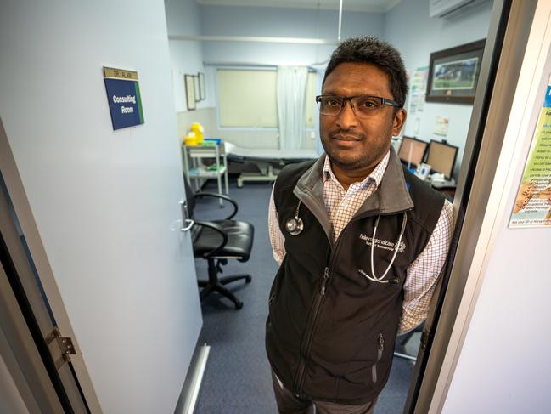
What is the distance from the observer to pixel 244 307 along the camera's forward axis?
83.1 inches

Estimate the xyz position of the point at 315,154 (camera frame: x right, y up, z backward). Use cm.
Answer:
(70, 92, -495)

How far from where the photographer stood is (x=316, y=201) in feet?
2.62

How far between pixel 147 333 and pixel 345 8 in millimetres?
5386

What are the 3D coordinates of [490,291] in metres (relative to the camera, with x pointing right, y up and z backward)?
(0.53, -0.21, -0.70)

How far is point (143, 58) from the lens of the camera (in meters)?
0.97

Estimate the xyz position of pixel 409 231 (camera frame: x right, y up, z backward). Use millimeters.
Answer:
(346, -63, -729)

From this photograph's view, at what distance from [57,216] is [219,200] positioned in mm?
3583

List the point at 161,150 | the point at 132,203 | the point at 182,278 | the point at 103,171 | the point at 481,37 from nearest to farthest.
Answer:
the point at 103,171, the point at 132,203, the point at 161,150, the point at 182,278, the point at 481,37

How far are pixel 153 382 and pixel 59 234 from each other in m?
0.75

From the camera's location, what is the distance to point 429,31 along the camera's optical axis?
338 centimetres

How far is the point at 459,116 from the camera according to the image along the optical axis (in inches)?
113

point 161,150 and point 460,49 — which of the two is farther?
point 460,49

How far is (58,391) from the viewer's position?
673 mm

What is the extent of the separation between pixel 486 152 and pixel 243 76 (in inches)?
196

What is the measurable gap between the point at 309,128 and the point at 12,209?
510 centimetres

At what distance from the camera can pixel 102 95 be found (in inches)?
29.4

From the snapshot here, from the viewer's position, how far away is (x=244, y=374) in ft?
5.28

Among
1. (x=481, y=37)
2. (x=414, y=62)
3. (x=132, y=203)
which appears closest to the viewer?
(x=132, y=203)

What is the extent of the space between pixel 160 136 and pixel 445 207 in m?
1.01

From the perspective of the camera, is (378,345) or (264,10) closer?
(378,345)

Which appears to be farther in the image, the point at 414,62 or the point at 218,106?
the point at 218,106

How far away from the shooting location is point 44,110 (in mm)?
563
